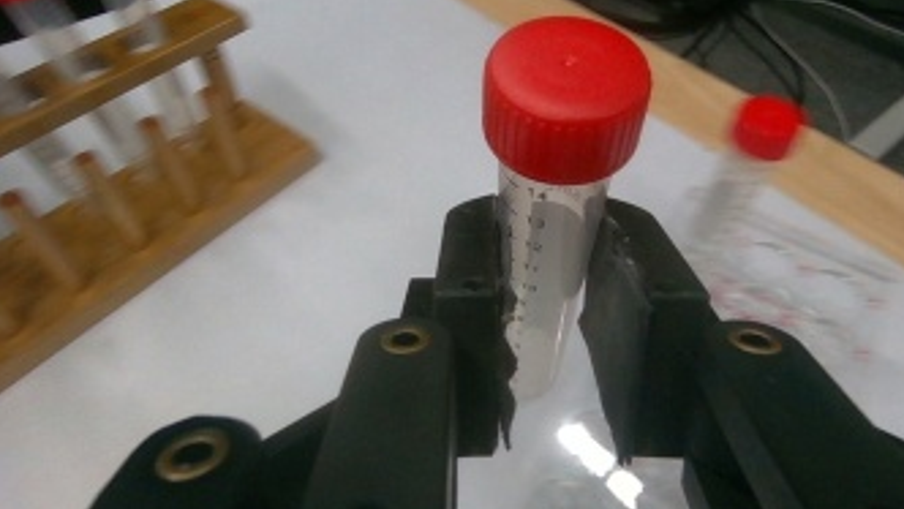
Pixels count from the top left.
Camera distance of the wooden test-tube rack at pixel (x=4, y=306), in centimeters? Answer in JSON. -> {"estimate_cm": 26.1}
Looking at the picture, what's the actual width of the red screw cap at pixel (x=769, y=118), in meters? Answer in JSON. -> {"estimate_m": 0.018}
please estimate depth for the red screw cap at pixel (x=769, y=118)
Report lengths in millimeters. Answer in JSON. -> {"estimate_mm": 181}
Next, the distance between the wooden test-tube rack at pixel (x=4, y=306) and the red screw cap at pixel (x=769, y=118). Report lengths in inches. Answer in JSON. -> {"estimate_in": 12.6}
